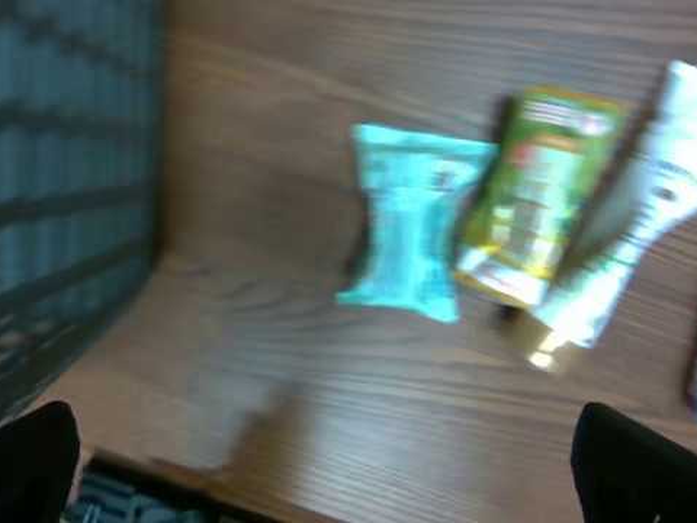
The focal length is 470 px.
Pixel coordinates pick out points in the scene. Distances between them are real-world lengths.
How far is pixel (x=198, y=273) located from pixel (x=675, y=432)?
38.9 cm.
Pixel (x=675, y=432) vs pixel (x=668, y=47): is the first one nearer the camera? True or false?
False.
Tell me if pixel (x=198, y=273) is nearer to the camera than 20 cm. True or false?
False.
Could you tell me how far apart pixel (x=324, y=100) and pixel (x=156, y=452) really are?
33.6 cm.
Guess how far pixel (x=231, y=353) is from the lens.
38.6 cm.
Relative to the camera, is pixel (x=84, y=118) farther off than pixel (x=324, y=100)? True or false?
False.
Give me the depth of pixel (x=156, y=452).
41.3 cm.
